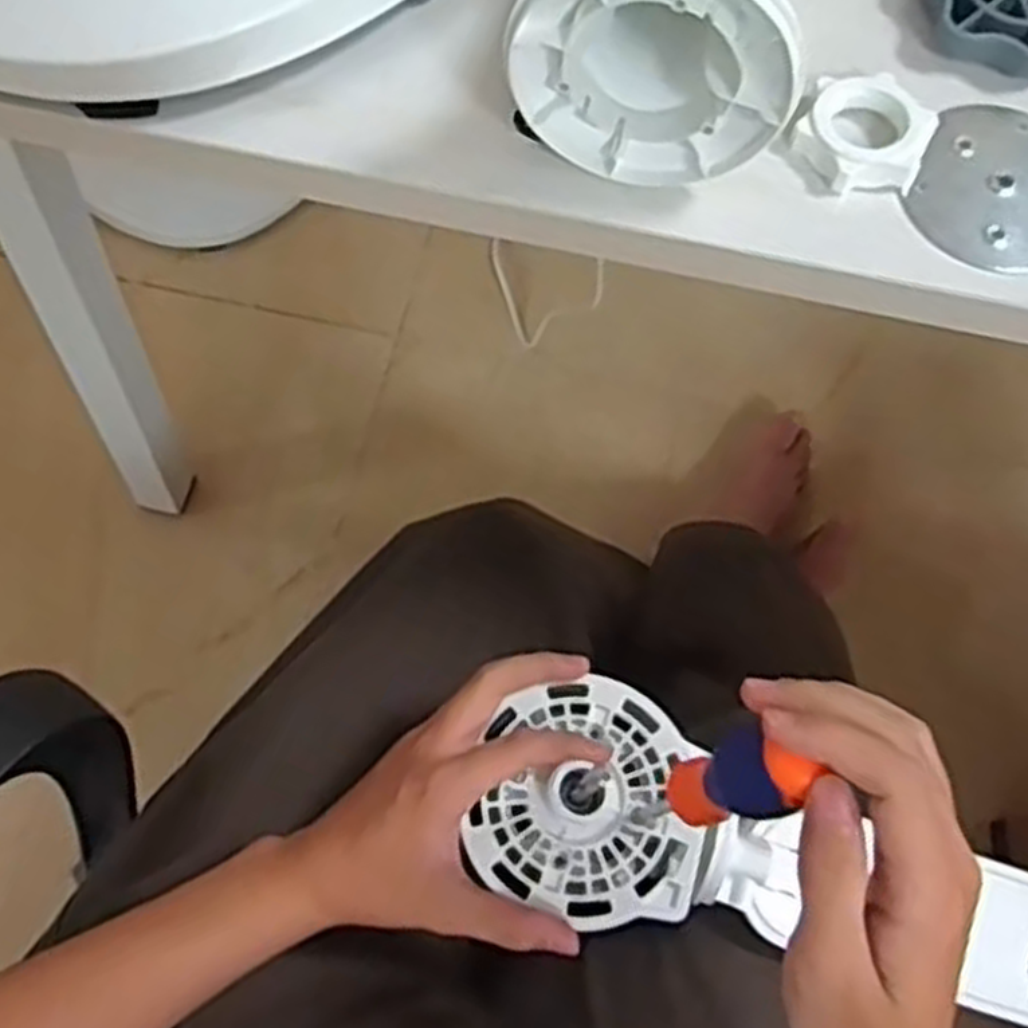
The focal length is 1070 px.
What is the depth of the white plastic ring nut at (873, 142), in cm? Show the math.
Opposite edges: (790, 135), (934, 135)
True size: about 5.9 cm
Size in pixels = 934 - 790 = 144 px
Depth = focal length * true size / size in pixels = 1070 * 5.9 / 144 = 43.8 cm
